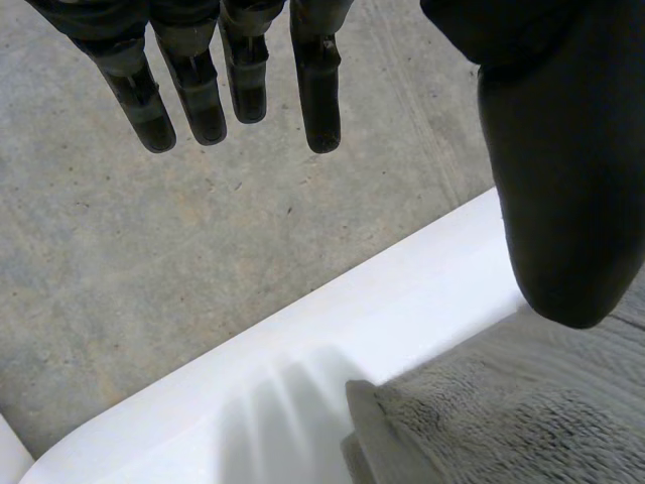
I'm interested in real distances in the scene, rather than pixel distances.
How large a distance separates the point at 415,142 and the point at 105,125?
0.363m

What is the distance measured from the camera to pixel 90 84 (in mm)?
407

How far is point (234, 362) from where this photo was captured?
1.256 ft

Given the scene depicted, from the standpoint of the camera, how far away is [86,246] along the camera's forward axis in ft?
1.358

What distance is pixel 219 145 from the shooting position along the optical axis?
446 mm

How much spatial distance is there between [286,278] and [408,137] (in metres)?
0.239

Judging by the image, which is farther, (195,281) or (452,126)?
(452,126)

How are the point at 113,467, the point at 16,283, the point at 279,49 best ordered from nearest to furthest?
the point at 113,467, the point at 16,283, the point at 279,49

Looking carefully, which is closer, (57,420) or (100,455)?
(100,455)

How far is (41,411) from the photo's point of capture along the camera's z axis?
410 mm

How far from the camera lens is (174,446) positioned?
277 millimetres

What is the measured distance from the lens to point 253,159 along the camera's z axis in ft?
1.500

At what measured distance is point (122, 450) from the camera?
31.0cm

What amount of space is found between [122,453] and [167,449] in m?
0.056

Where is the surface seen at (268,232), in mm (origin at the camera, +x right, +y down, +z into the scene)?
(-64, -15, 466)

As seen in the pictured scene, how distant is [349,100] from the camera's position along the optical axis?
48.6 cm

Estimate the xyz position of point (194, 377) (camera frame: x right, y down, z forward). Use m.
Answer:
(-0.128, 0.131, 0.391)

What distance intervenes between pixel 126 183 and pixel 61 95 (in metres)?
0.106

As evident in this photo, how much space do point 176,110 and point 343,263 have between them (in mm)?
259

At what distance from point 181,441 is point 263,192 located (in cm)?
27.4

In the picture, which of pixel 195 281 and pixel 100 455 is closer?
pixel 100 455

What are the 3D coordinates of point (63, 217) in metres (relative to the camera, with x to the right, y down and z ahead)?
(-0.269, -0.029, 0.407)

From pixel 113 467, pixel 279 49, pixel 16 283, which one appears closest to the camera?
pixel 113 467
